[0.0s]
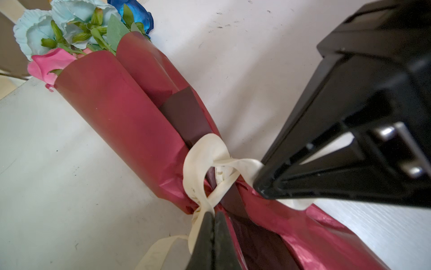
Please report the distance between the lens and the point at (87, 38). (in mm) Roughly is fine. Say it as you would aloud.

Two hundred nineteen millimetres

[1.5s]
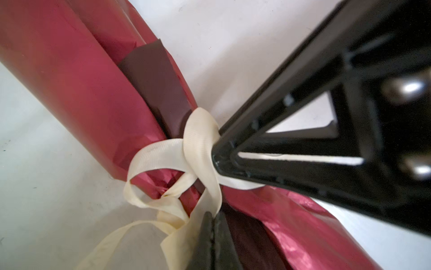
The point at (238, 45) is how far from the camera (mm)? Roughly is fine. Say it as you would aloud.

Two hundred millimetres

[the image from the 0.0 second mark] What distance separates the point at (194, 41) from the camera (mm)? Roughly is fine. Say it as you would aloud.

Two hundred sixty-seven millimetres

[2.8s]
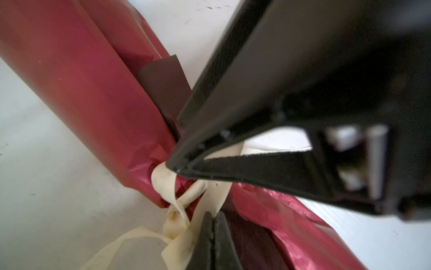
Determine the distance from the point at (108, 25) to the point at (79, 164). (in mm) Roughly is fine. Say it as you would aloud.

One hundred twenty-two millimetres

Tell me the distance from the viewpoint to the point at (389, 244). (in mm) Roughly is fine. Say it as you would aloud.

One hundred forty-seven millimetres

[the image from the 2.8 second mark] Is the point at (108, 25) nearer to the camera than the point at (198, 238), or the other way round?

The point at (198, 238)

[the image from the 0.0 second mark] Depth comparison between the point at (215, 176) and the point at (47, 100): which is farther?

The point at (47, 100)

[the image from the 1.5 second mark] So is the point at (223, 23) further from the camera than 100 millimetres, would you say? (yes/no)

Yes

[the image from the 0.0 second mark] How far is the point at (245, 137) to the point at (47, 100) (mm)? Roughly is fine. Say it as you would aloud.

Three hundred forty-one millimetres

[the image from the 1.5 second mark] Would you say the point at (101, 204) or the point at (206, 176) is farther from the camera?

The point at (101, 204)

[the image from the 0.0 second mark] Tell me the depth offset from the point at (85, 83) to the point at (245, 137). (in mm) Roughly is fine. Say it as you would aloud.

Fifty millimetres

